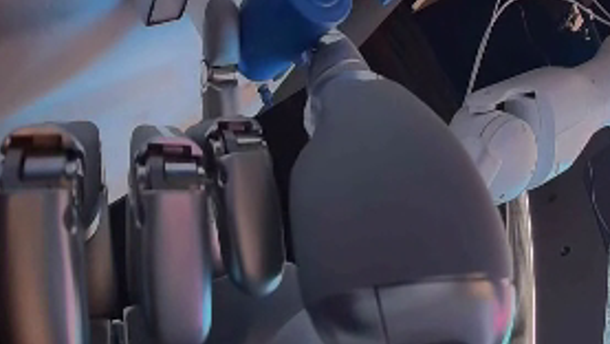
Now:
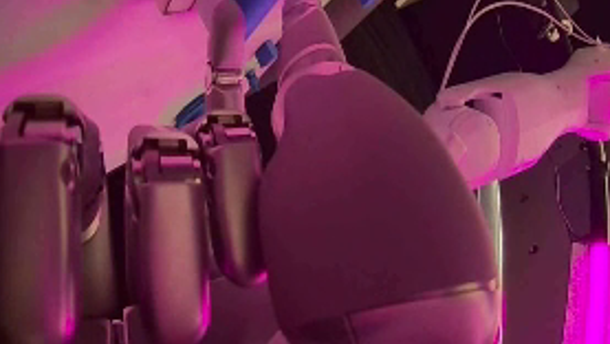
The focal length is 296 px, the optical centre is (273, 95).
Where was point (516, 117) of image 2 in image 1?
[551, 118]
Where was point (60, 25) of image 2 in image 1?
[28, 46]
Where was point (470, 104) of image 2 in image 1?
[501, 108]
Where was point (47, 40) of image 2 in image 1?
[16, 65]
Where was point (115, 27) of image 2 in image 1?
[96, 45]
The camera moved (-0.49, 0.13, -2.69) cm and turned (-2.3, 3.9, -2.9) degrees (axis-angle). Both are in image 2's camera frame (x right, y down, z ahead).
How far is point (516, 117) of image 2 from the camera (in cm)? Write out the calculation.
Match in image 1: (551, 118)
Lens distortion: too large to triangulate
Estimated depth ~ 29.5 cm
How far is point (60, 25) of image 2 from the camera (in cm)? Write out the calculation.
Match in image 1: (28, 46)
Lens distortion: too large to triangulate
Estimated depth ~ 11.0 cm
